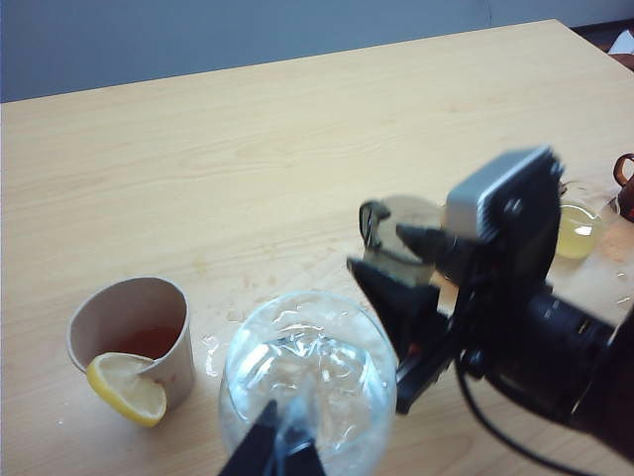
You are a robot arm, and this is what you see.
the point at 404,156 distance from lens: 562 mm
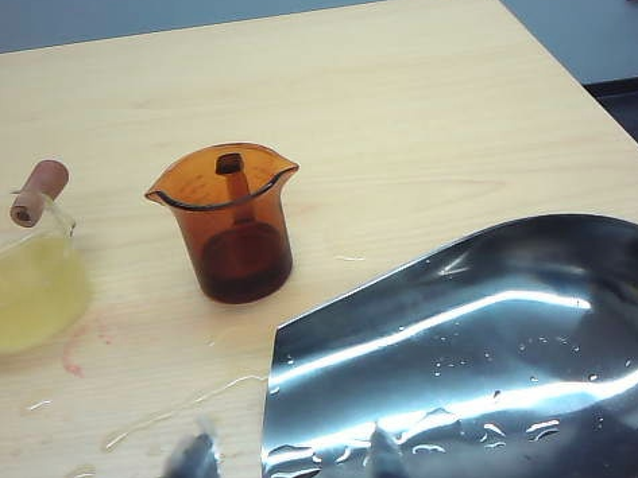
the point at 542,186 distance from lens: 353 mm
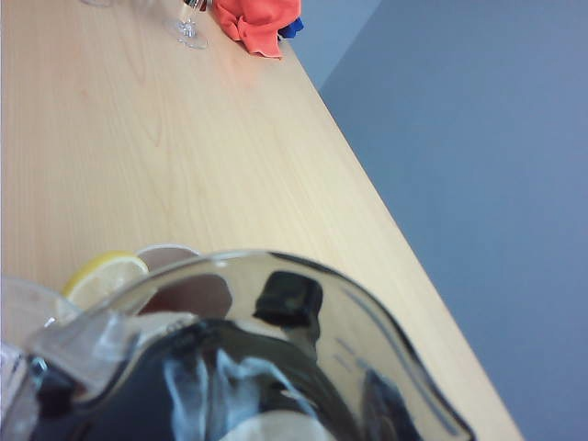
the point at 274,186 distance from lens: 563 mm
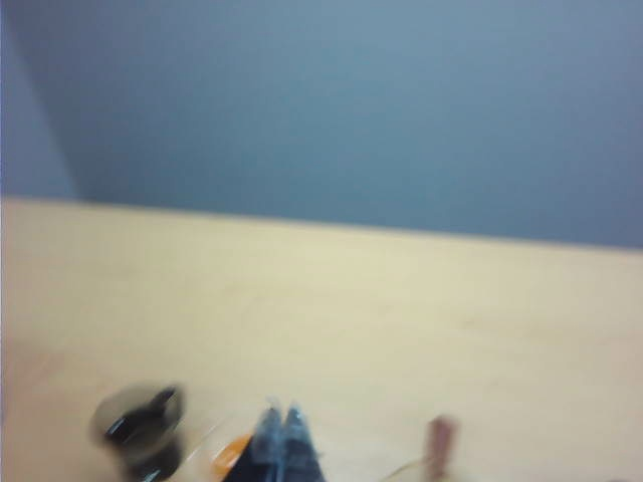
the point at 89,195 distance from lens: 2662 mm
